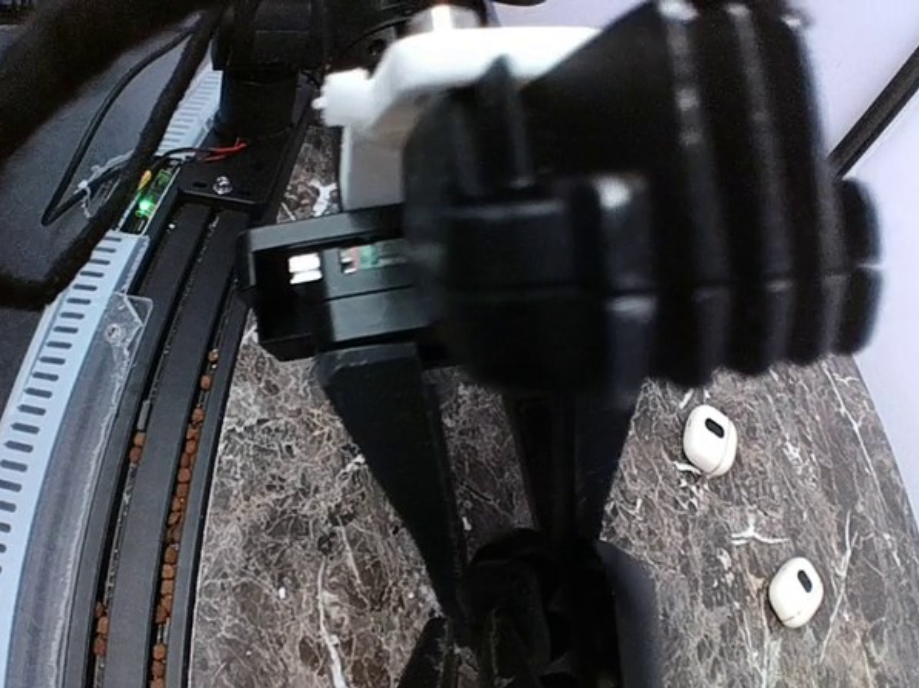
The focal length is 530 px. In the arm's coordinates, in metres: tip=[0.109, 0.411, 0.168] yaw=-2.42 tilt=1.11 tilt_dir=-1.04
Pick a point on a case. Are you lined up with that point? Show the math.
Case: at (565, 617)
Where the gripper would land if lowered straight down: (344, 669)
Offset right in the image ≈ 0.027 m
Offset up in the image ≈ 0.006 m
Image right, in the arm's axes = (cos(yaw), sin(yaw)) = (cos(-2.42), sin(-2.42)) = (-0.751, -0.661)
Image up, in the arm's axes = (-sin(yaw), cos(yaw)) = (0.661, -0.751)
Move = offset right × image right + offset up × image up = 0.027 × (-0.751, -0.661) + 0.006 × (0.661, -0.751) = (-0.016, -0.022) m
New position = tip + move = (0.109, 0.411) + (-0.016, -0.022) = (0.093, 0.389) m
Distance to move = √((-0.016)² + (-0.022)²) = 0.027 m
Lined up (within 0.02 m)? 0.027 ≥ 0.02, so no
